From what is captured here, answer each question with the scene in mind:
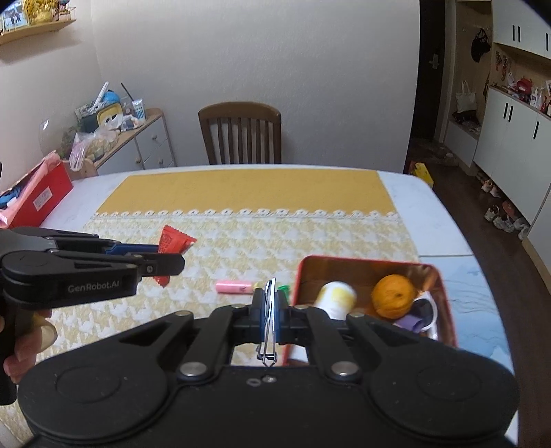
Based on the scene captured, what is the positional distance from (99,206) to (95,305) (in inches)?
12.96

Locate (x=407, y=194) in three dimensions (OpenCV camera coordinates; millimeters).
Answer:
(299, -88, 499)

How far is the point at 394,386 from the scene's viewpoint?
46 mm

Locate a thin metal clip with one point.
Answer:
[269, 324]

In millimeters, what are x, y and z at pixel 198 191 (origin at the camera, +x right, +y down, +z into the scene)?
(-158, -96, 548)

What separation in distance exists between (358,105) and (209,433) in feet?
4.262

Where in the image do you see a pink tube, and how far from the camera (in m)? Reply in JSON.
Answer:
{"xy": [234, 288], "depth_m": 0.340}

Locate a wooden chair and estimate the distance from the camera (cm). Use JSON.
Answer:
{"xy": [241, 134], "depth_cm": 117.7}

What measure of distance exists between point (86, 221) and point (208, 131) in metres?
0.851

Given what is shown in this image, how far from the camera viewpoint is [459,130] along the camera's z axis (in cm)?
202.7

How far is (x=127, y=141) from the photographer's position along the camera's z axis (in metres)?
0.880

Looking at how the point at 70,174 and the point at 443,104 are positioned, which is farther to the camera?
the point at 443,104

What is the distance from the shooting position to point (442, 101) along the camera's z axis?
2.154m

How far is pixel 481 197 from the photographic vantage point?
1727 mm

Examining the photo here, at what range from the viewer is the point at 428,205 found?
1.540ft

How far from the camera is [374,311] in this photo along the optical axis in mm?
303

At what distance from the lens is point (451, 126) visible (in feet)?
7.067

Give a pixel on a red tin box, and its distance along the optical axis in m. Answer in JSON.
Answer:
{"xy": [444, 303], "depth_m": 0.243}

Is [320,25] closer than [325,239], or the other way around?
[325,239]

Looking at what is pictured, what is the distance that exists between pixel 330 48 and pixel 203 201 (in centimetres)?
94.6

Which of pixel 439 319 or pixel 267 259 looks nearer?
pixel 439 319
